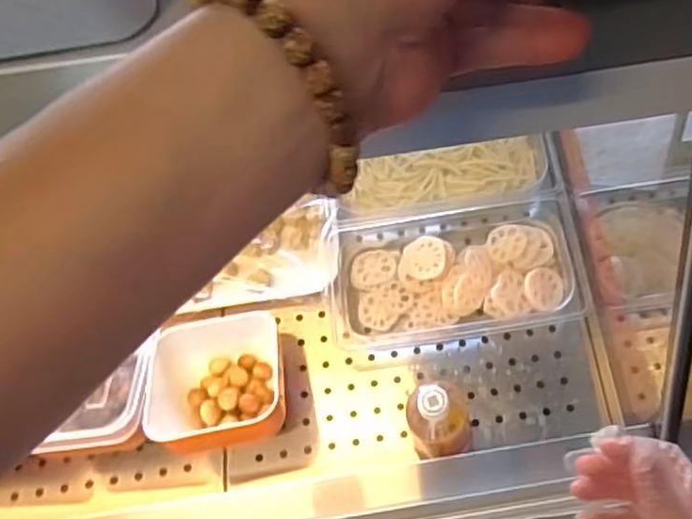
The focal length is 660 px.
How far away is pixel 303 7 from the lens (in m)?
0.19

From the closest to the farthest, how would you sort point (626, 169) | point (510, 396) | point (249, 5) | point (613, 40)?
point (249, 5)
point (613, 40)
point (510, 396)
point (626, 169)

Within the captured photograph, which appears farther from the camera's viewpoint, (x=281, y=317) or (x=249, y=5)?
(x=281, y=317)

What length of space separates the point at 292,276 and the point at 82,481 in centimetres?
36.7

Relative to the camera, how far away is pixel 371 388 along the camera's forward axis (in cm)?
86.1

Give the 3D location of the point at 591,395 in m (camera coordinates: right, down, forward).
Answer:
(0.318, 0.175, 0.809)

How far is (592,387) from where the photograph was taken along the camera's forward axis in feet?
2.67

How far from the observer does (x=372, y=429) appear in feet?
2.76

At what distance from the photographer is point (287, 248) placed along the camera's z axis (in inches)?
37.44

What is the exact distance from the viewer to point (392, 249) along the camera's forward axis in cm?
91.7

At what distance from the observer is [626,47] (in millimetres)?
324

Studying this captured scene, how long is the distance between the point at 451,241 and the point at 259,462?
1.270ft

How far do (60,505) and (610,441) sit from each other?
2.430ft

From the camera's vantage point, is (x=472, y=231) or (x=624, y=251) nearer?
(x=624, y=251)

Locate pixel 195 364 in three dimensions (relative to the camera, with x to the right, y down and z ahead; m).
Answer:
(-0.186, 0.136, 0.893)

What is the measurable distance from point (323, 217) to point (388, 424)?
29.4 centimetres

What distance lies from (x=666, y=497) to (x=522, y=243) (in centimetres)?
54.7

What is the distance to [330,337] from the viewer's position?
35.59 inches

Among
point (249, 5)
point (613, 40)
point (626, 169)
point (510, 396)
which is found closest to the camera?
point (249, 5)

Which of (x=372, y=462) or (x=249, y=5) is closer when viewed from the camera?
(x=249, y=5)

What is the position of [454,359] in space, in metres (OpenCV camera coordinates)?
(0.146, 0.132, 0.857)

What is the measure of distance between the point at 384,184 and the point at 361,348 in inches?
9.49

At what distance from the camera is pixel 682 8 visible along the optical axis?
30.4cm
